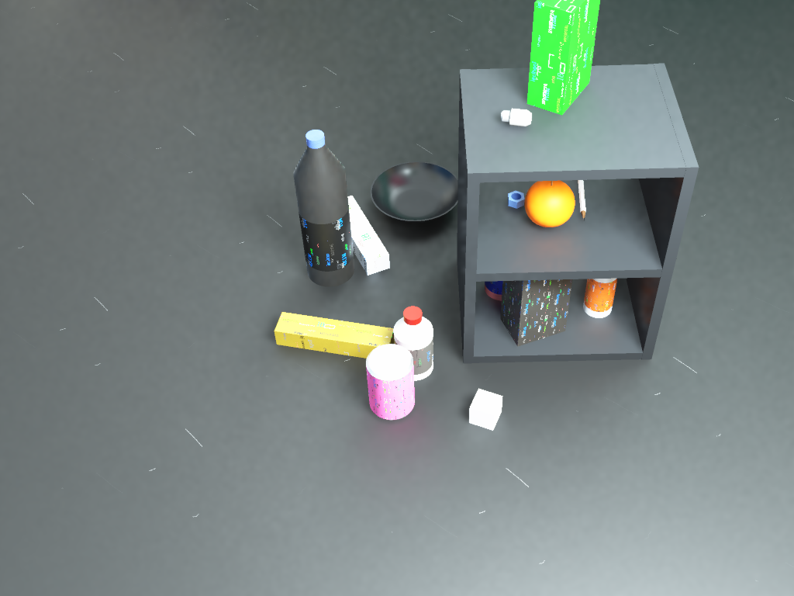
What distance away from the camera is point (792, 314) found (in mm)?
1692

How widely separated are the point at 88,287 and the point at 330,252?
0.465 meters

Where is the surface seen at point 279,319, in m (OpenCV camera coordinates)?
(-0.203, 0.037, 1.676)

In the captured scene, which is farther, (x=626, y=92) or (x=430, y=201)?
(x=430, y=201)

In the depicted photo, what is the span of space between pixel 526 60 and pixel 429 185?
503 millimetres

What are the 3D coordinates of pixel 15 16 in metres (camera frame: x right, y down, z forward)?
(-0.970, -0.714, 2.465)

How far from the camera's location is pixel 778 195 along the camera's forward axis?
6.244ft

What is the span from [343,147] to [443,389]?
675mm

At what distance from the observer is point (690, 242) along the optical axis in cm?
182.3

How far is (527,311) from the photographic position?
1.583 m

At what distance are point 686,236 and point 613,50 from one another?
0.633m

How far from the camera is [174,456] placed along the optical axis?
5.033 feet

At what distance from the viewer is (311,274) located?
1774mm

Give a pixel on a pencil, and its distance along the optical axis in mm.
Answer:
(581,198), 1583 mm

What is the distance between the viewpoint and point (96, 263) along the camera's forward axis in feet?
6.036

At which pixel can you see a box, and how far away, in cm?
(366, 241), 180.0 cm

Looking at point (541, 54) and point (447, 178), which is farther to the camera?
point (447, 178)

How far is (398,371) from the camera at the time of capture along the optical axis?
1.495 m

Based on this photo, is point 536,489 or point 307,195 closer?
point 536,489
